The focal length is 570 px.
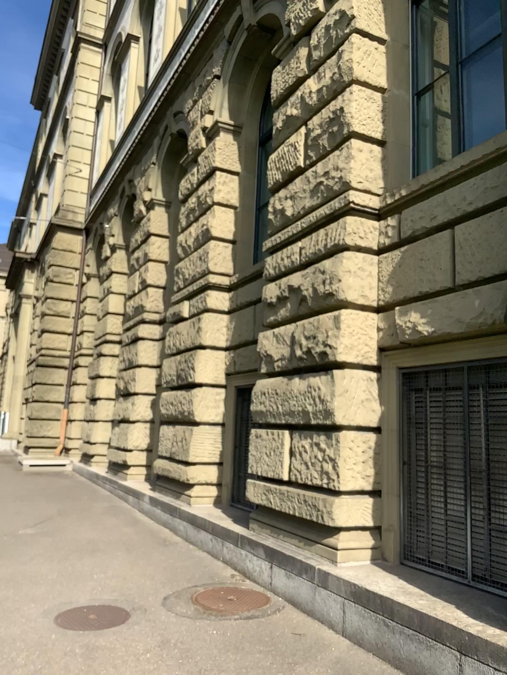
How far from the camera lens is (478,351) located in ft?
13.1

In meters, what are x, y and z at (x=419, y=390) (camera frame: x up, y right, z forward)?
(-0.48, 1.34, 4.55)

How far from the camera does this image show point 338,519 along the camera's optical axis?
448cm

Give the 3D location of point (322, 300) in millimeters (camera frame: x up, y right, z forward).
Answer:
(258, 607, 4949)

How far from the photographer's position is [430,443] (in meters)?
4.40

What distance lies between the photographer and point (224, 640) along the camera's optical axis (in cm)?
373

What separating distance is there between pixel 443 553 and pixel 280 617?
4.24 feet

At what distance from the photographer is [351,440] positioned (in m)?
4.53

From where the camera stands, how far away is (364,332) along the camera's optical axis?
15.6 ft

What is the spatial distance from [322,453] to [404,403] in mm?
790

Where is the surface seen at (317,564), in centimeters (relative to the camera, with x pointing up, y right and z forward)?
(-178, 49, 430)

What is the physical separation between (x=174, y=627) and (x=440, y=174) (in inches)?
149

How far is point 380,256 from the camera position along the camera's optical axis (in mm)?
4887

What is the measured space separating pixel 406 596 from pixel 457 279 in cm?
216

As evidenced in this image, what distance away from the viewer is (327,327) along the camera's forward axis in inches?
192

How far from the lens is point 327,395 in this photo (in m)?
4.75
